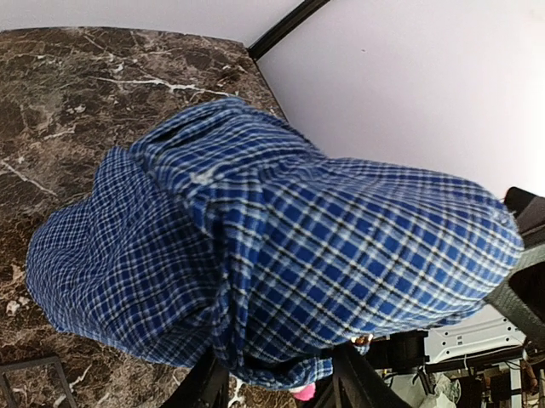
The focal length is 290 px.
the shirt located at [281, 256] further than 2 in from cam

Yep.

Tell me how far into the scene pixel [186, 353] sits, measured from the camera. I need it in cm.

9 cm.

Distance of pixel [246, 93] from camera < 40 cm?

Nope.

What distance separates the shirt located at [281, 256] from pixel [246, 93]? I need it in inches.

22 in.

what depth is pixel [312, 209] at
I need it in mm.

78 mm.

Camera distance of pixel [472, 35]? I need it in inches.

16 in.

